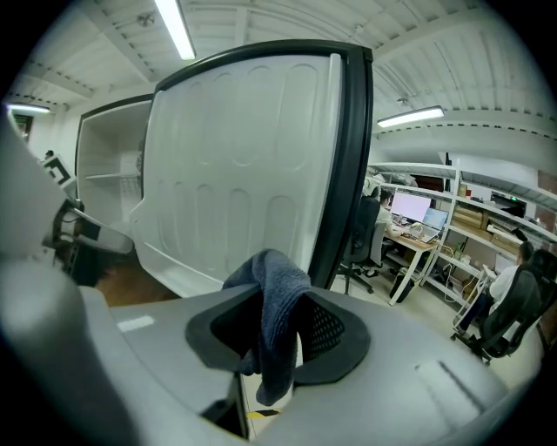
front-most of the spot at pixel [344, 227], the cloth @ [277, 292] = cloth @ [277, 292]
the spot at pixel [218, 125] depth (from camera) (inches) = 6.0
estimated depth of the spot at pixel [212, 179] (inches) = 6.8
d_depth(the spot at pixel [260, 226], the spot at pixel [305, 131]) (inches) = 1.7
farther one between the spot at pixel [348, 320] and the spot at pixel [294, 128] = spot at pixel [294, 128]
